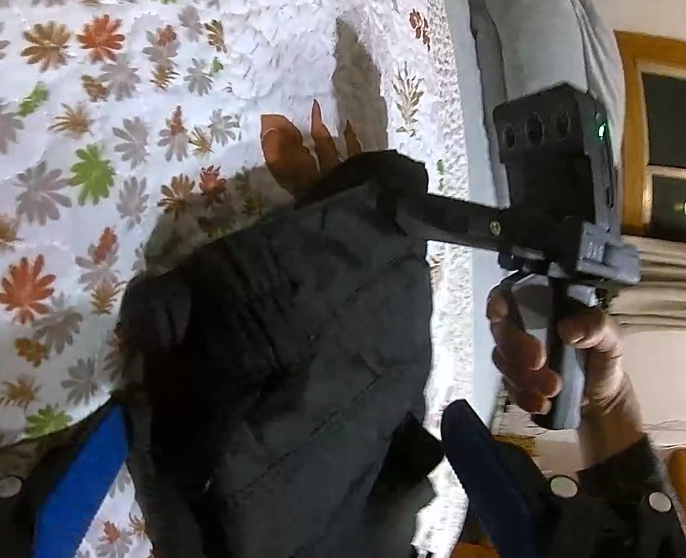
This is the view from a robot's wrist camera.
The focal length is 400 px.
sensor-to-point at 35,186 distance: 64 mm
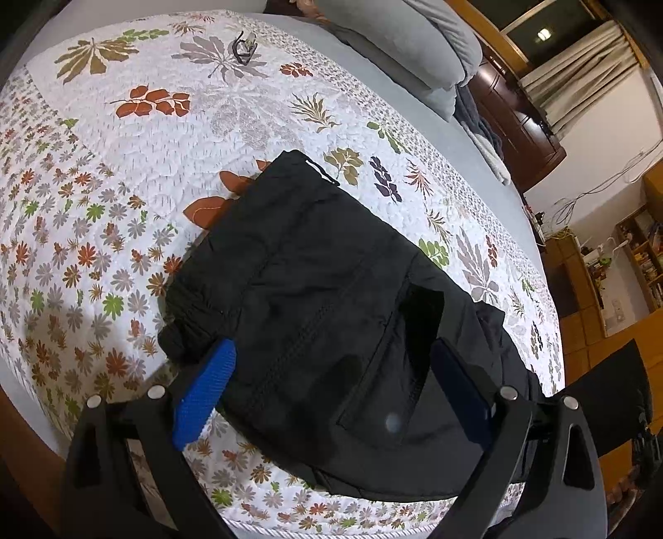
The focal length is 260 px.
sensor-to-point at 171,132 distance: 159 mm
